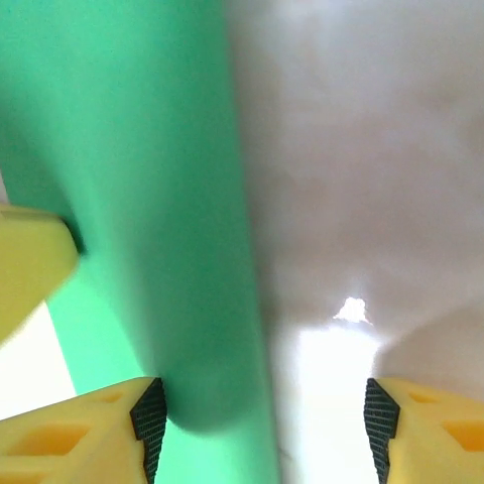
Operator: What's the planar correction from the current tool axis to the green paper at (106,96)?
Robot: 37 mm to the left, 64 mm up.
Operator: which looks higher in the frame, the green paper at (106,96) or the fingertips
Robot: The green paper at (106,96).
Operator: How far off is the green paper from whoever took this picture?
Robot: 92 mm.
